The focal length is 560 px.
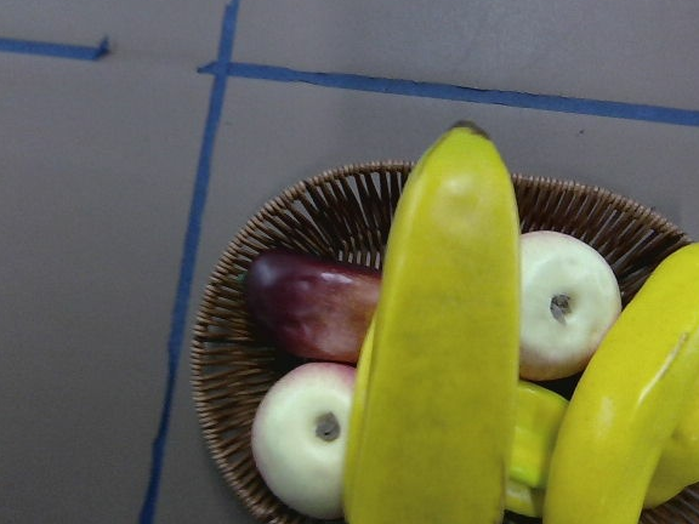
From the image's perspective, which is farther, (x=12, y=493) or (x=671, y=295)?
(x=12, y=493)

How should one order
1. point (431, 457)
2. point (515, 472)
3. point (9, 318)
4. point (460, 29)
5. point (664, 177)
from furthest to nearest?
point (9, 318) → point (460, 29) → point (664, 177) → point (515, 472) → point (431, 457)

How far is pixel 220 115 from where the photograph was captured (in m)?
0.39

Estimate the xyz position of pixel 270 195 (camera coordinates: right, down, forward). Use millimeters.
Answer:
(-53, -44, 378)

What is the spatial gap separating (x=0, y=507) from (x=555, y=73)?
471mm

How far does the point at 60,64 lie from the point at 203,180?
139 mm

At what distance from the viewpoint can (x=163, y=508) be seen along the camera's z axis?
373mm

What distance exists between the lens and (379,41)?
0.38m

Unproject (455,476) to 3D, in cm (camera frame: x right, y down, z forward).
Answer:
(2.4, 4.8, 12.5)

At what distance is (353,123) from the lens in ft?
1.23

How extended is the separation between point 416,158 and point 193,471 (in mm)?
251

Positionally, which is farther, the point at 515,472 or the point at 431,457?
the point at 515,472

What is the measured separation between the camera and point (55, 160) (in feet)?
1.31

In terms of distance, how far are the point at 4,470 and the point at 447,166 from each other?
401 millimetres

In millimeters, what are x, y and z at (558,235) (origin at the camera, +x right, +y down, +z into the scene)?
(109, -14, 290)

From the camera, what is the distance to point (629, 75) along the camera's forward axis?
352mm

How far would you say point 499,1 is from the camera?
0.37m

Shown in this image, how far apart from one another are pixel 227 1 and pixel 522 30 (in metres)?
0.20

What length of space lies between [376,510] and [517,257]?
67mm

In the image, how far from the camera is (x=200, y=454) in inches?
14.63

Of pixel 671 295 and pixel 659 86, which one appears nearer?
pixel 671 295

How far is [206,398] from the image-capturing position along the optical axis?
0.33 m

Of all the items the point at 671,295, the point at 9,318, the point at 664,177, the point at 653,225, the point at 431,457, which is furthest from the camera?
the point at 9,318
